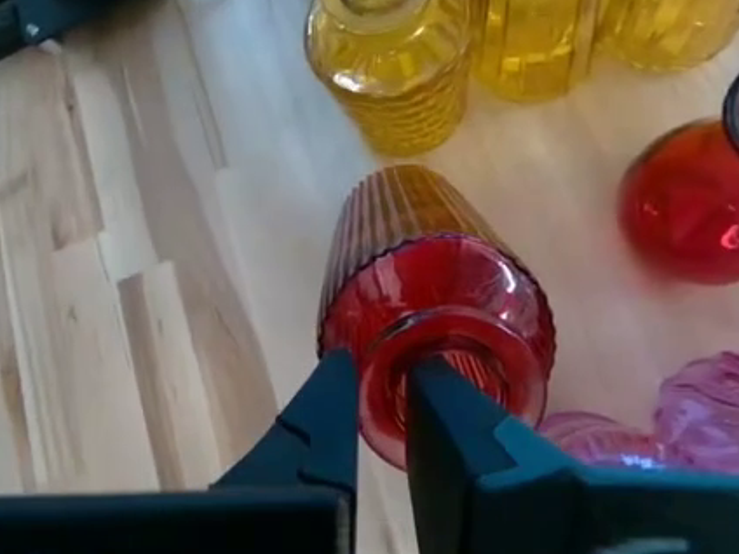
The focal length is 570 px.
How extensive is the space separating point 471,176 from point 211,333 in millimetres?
183

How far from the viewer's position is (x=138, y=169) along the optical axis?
386 mm

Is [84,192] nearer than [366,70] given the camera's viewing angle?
No

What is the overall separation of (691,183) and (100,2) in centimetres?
40.1

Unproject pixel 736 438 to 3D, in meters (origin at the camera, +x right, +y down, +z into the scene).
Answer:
(0.118, 0.052, 0.192)

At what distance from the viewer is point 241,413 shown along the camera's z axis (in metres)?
0.337

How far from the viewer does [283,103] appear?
0.373 meters

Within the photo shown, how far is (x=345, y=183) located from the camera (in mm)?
353

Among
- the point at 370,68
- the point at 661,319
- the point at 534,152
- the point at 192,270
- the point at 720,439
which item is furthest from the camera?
the point at 192,270

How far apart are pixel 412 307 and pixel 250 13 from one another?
1.150 feet

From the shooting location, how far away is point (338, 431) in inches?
2.85

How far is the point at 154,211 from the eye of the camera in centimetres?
37.6

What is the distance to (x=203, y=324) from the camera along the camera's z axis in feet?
1.158

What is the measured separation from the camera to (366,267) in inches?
4.70

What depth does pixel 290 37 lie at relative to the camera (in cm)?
38.3

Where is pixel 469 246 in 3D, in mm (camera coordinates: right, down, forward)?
(20, -6, 119)

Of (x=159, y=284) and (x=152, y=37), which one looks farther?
(x=152, y=37)

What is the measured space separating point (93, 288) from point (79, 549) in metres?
0.381

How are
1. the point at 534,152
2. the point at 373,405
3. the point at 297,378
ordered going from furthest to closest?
the point at 297,378
the point at 534,152
the point at 373,405

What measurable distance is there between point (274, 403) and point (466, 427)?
274 millimetres

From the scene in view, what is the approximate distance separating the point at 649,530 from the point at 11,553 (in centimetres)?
4.1

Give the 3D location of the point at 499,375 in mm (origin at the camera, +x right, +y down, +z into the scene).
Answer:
(25, 19, 111)
